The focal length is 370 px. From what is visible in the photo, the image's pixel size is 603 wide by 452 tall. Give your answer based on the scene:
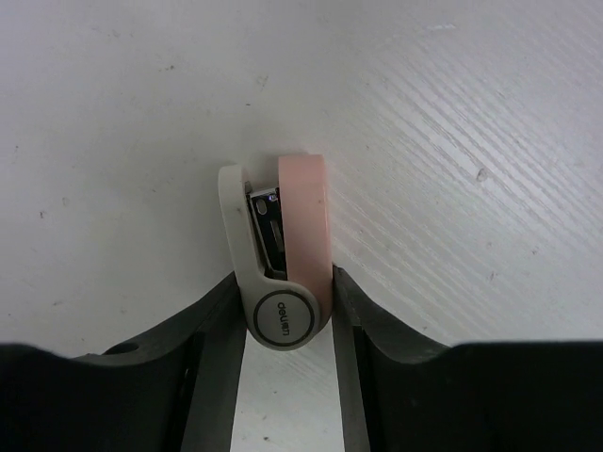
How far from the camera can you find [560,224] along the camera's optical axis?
142mm

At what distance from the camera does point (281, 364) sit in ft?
0.530

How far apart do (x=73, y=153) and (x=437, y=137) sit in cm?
14.0

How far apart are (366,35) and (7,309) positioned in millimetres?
187

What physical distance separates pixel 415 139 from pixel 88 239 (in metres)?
0.137

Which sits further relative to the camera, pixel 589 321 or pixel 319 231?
pixel 589 321

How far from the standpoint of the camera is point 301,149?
0.140m

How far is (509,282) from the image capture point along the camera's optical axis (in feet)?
0.486

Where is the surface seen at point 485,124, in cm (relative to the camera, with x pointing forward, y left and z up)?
(13.5, -6.6, 3.8)

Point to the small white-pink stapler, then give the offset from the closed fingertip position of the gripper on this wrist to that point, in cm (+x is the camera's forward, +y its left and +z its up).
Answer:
(281, 254), offset (-2.1, 0.2, 1.0)

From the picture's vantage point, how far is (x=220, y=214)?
147 millimetres

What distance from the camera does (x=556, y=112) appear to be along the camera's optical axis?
132 mm

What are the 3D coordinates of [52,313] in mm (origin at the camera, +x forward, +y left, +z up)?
(161, 110, -37)

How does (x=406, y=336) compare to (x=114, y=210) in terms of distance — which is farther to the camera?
(x=114, y=210)

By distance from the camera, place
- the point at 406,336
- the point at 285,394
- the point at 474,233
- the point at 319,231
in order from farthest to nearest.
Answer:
the point at 285,394
the point at 474,233
the point at 319,231
the point at 406,336

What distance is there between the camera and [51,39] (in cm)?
13.5

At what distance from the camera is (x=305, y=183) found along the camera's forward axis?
119 millimetres

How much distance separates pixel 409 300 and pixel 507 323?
4.2 centimetres
